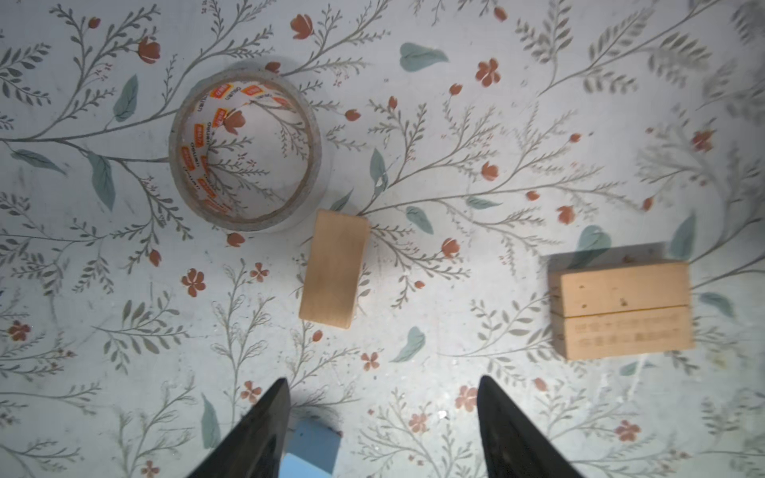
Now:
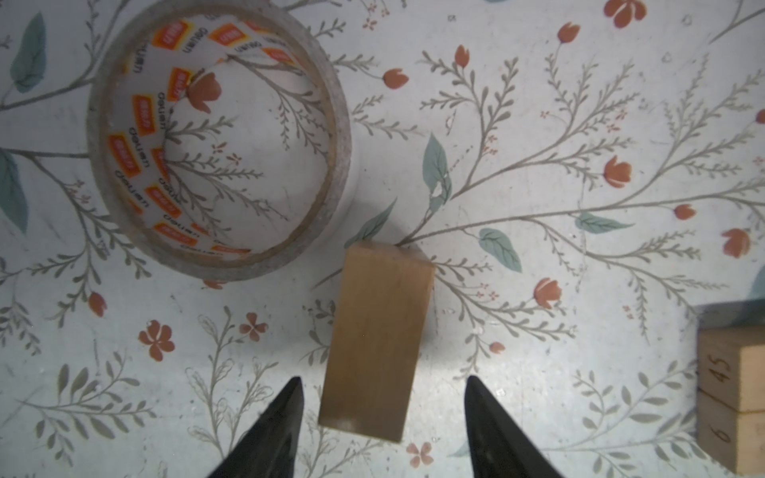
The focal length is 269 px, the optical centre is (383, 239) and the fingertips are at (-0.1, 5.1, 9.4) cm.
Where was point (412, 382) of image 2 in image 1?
[356, 291]
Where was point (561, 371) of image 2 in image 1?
[461, 301]
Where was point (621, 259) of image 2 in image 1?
[496, 225]
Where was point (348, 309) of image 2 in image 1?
[318, 246]
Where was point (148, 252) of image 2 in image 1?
[199, 214]
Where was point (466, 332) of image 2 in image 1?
[399, 274]
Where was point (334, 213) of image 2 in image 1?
[311, 191]
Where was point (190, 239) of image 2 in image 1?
[222, 210]
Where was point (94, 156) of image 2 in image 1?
[172, 158]
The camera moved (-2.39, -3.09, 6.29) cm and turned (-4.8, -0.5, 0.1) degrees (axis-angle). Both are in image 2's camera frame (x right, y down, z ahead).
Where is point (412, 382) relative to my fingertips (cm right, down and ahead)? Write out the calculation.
In image 1: (356, 291)
Lens distortion: small
Corrected for the turn = (356, 291) rotated by (4.8, 0.5, -0.1) degrees = (359, 268)
Shift in y = 268 - 382 = -114 px
Pixels from centre = 268 - 239 = 29 px
Depth = (focal length × move down - pixels from centre × move ahead) / shift = (269 × (-3.09) - 29 × 6.29) / (-114) = (-831.21 - 182.41) / (-114) = -1013.62 / (-114) = 8.9 cm
Right of the camera ≈ 1.0 cm
Down from the camera ≈ 4.4 cm
From the fingertips = (right, down, depth) - fingertips = (1.0, 4.4, 8.9) - (-0.1, 5.1, 9.4) = (1.1, -0.7, -0.5) cm
Between the fingers? yes
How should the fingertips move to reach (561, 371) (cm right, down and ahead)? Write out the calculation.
In image 1: (461, 301)
Lens distortion: small
Corrected for the turn = (461, 301) rotated by (4.8, 0.5, -0.1) degrees = (462, 278)
Shift in x = 462 - 561 = -99 px
Pixels from centre = 462 - 383 = 79 px
Depth = (focal length × move right - pixels from centre × move ahead) / shift = (269 × (-2.39) - 79 × 6.29) / (-99) = (-642.91 - 496.91) / (-99) = -1139.82 / (-99) = 11.5 cm
Right of the camera ≈ 7.6 cm
Down from the camera ≈ 5.3 cm
From the fingertips = (right, down, depth) - fingertips = (7.6, 5.3, 11.5) - (-0.1, 5.1, 9.4) = (7.7, 0.2, 2.1) cm
Between the fingers? no
